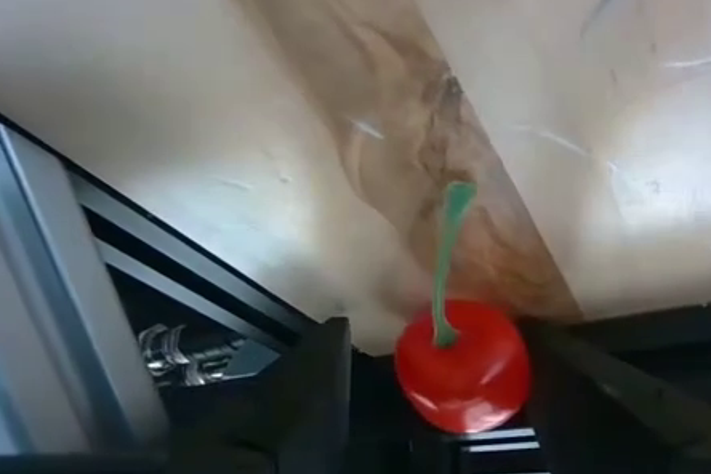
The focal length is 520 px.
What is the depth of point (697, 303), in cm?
10.1
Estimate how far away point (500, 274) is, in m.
0.094
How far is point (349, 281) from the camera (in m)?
0.101
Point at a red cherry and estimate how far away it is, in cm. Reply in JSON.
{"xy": [461, 365], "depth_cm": 9.1}
